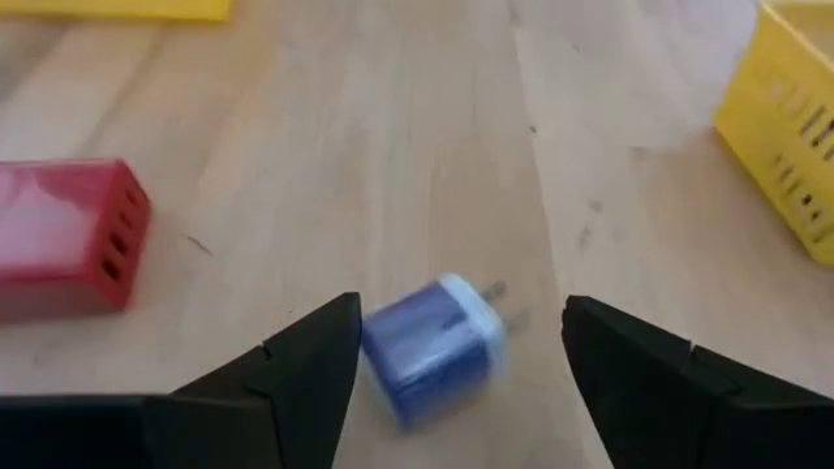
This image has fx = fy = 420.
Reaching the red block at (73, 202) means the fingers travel 0.113 metres to the left, 0.022 metres up and 0.023 metres forward.
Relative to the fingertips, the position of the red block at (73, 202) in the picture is higher.
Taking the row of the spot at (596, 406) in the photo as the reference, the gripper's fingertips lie above it.
